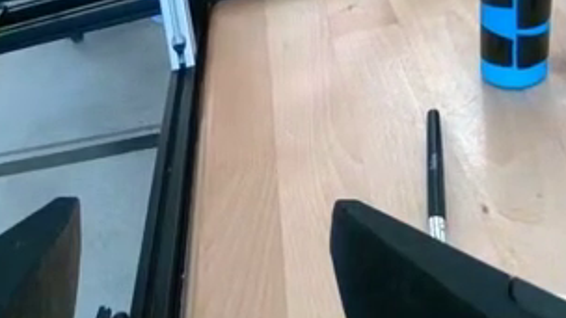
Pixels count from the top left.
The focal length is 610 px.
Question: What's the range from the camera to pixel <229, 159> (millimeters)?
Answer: 375 millimeters

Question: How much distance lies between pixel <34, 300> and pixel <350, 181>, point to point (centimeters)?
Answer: 27.6 centimeters

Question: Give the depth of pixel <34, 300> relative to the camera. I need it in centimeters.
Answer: 7.5 centimeters

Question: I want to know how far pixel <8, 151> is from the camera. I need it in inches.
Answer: 74.2 inches

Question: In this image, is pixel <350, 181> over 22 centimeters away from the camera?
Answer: Yes

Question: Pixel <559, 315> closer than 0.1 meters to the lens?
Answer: Yes

